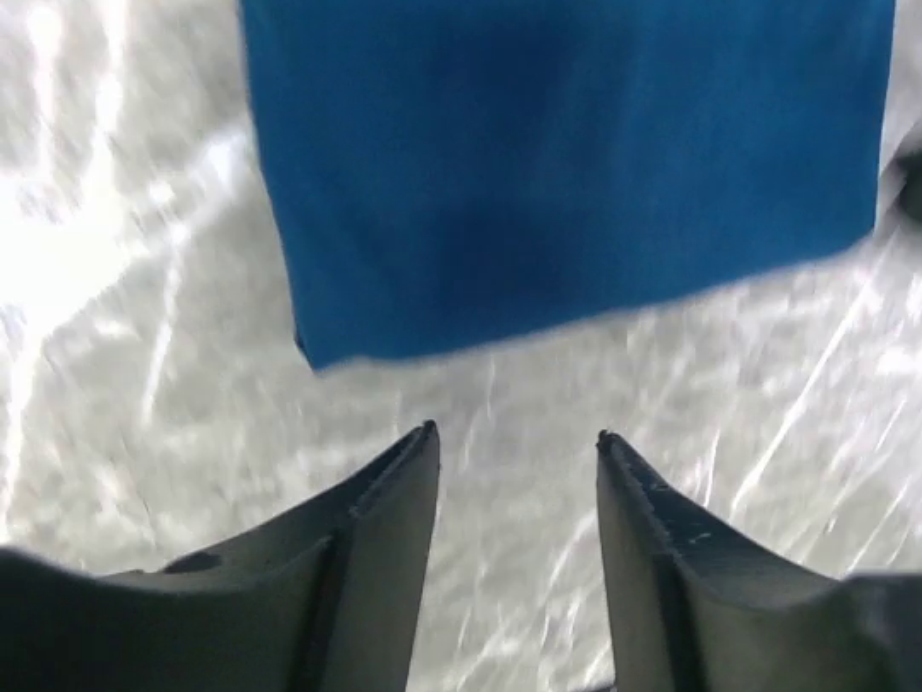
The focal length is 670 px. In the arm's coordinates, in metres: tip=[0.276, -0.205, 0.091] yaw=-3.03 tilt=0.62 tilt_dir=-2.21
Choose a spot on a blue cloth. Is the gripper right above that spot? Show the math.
Blue cloth: at (513, 144)
Where the gripper would land: (418, 324)
Gap right in the picture ~ 0.032 m
Gap up in the picture ~ 0.054 m
Picture right, in the arm's axes = (cos(yaw), sin(yaw)) = (cos(-3.03), sin(-3.03)) = (-0.994, -0.111)
Picture up, in the arm's axes = (-sin(yaw), cos(yaw)) = (0.111, -0.994)
Move = gap right * picture right + gap up * picture up = 0.032 * (-0.994, -0.111) + 0.054 * (0.111, -0.994) = (-0.026, -0.057) m
Target = tip + move = (0.276, -0.205) + (-0.026, -0.057) = (0.250, -0.262) m
Distance to move = sqrt((-0.026)**2 + (-0.057)**2) = 0.063 m
Lined up (within 0.02 m)? 0.063 >= 0.02, so no
